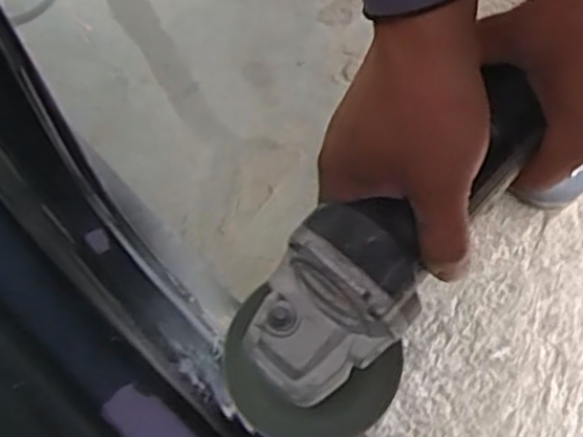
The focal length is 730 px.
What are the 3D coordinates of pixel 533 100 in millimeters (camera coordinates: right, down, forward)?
(124, -61, 370)

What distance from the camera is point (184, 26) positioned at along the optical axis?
2.770ft

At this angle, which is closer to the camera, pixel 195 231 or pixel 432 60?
pixel 432 60

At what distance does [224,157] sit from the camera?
31.74 inches

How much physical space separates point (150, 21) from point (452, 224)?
605mm

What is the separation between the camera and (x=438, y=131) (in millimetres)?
333

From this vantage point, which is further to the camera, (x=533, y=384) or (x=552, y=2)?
(x=533, y=384)

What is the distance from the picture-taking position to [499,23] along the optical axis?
14.58 inches

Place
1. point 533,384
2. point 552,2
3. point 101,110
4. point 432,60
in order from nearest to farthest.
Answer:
1. point 432,60
2. point 552,2
3. point 533,384
4. point 101,110

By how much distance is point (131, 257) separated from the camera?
43.0cm

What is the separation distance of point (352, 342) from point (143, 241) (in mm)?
159

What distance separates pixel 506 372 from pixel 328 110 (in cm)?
33.9

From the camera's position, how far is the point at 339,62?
838mm

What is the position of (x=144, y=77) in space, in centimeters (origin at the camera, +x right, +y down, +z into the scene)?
(-16.5, -15.8, 82.1)

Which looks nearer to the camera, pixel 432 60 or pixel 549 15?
pixel 432 60

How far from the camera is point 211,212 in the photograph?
2.590 feet

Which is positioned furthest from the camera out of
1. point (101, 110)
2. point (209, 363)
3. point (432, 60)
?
point (101, 110)

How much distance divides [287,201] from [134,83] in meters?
0.220

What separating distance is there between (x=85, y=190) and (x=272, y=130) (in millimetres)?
405

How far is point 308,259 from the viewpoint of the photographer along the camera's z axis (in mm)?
351

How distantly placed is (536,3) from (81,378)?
0.289 meters

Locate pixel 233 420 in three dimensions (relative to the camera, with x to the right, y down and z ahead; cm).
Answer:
(-3.3, 11.4, 40.7)

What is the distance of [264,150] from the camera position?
2.636 feet
